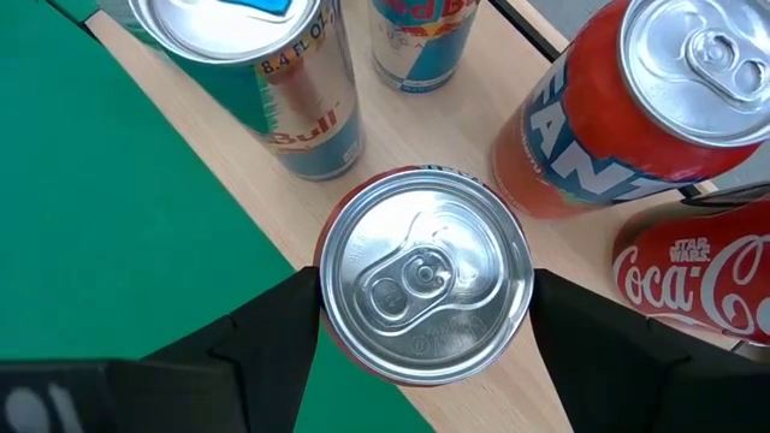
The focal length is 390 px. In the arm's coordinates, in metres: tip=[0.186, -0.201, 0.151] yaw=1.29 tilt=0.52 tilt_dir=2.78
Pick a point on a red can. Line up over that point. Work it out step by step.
Red can: pixel (424, 279)
Spot straight below the gripper: (425, 285)
Gap right in the image ~ -0.002 m
Gap up in the image ~ 0.001 m
Image right, in the arm's axes = (cos(yaw), sin(yaw)) = (cos(1.29), sin(1.29)) = (0.277, 0.961)
Image up, in the arm's axes = (-sin(yaw), cos(yaw)) = (-0.961, 0.277)
Move = gap right * image right + gap up * image up = -0.002 * (0.277, 0.961) + 0.001 * (-0.961, 0.277) = (-0.002, -0.002) m
Goal = tip + move = (0.186, -0.201) + (-0.002, -0.002) = (0.184, -0.203) m
Distance to move = sqrt((-0.002)**2 + (-0.002)**2) = 0.003 m
Already lined up (within 0.02 m)? 0.003 < 0.02, so yes
